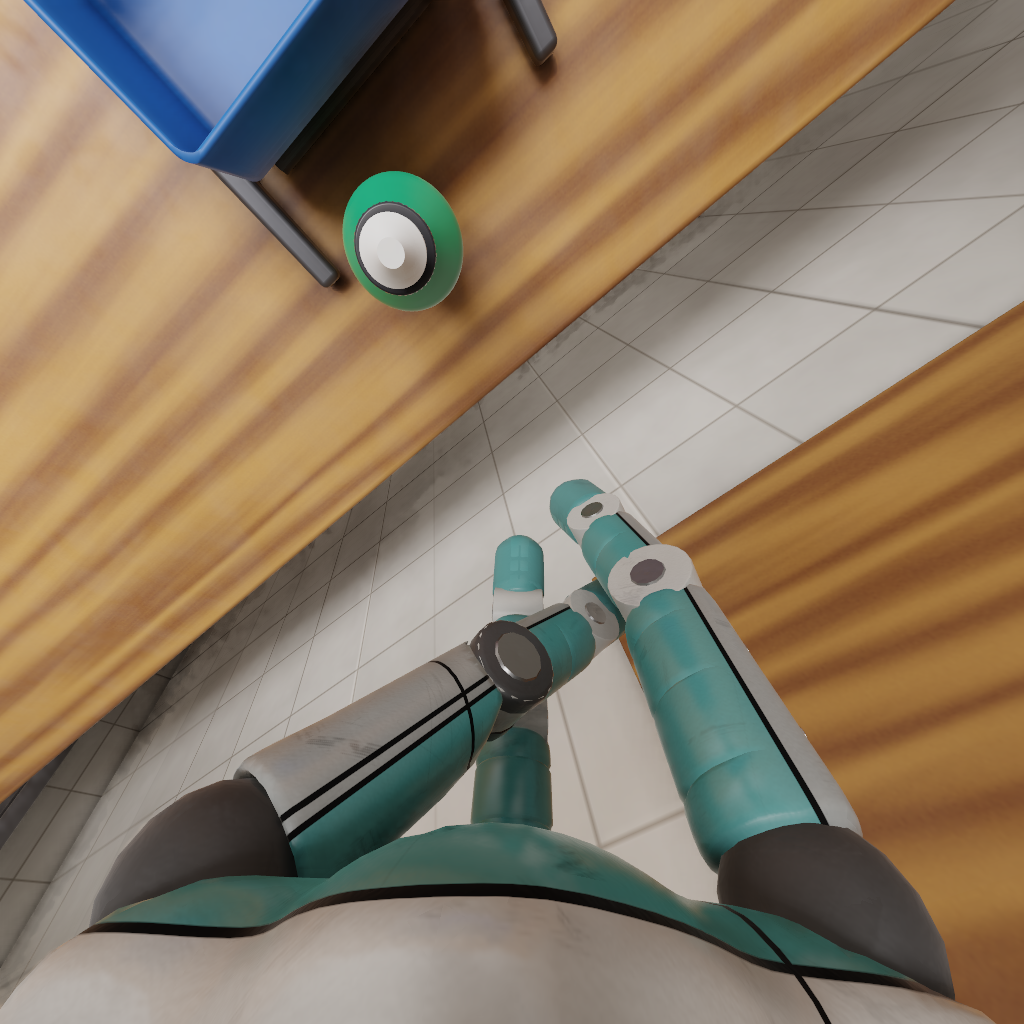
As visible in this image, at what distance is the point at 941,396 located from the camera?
389 mm

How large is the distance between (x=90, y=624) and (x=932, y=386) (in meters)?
0.98

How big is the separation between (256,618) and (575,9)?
157.6 centimetres

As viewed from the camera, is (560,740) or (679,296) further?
(679,296)

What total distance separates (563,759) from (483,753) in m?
0.39

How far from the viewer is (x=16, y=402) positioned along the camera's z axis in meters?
0.35

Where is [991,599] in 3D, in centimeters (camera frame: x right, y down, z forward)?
(33.7, 6.2, 28.3)

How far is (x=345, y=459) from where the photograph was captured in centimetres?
43.0

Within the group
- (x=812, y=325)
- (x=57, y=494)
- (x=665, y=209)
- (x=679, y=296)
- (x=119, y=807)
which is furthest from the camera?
(x=119, y=807)

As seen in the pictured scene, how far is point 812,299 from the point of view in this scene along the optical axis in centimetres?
62.3

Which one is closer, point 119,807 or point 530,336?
point 530,336

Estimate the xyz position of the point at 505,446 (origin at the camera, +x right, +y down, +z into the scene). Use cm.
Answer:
(-1.6, -16.0, 97.9)

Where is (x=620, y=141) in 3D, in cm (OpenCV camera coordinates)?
(8.6, -29.3, 31.8)

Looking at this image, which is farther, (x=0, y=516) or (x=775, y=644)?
(x=0, y=516)

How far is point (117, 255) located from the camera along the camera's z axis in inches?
12.13

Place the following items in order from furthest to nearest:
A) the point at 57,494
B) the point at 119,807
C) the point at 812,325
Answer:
the point at 119,807 > the point at 812,325 > the point at 57,494

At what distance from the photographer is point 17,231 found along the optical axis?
0.958 ft

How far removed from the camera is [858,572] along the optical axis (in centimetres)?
34.2

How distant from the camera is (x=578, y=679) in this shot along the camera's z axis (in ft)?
1.55

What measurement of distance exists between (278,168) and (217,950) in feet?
1.37

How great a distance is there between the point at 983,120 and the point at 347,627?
144.5 cm

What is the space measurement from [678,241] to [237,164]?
1.19 metres

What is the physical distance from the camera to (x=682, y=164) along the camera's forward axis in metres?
0.33
